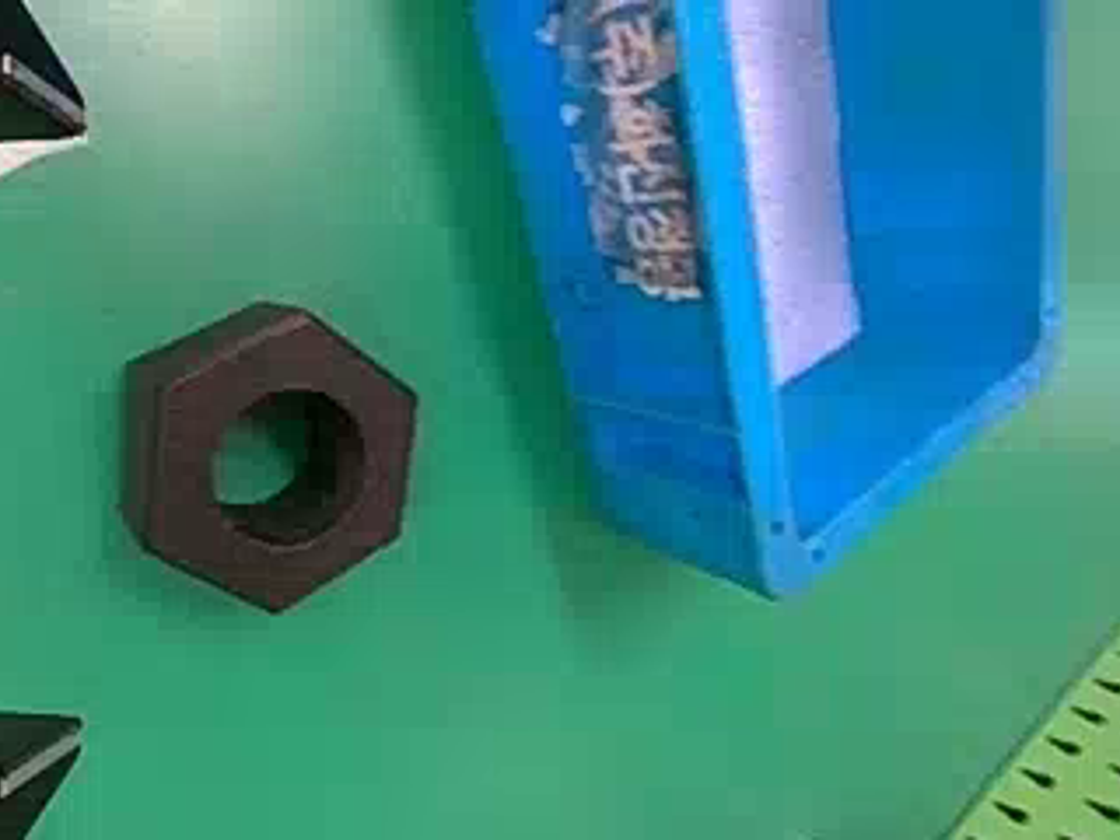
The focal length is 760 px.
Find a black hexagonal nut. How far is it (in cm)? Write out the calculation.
Pixel: (267, 551)
Edge pixels: (132, 454), (408, 461)
Apparent size = √((408 − 132)² + (461 − 454)²) = 276 px
Actual size ≈ 8.7 cm
Depth = focal length × actual size / apparent size = 760 × 8.7 / 276 = 24.0 cm
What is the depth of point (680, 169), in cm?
25.6
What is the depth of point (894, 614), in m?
0.554
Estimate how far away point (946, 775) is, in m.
0.653
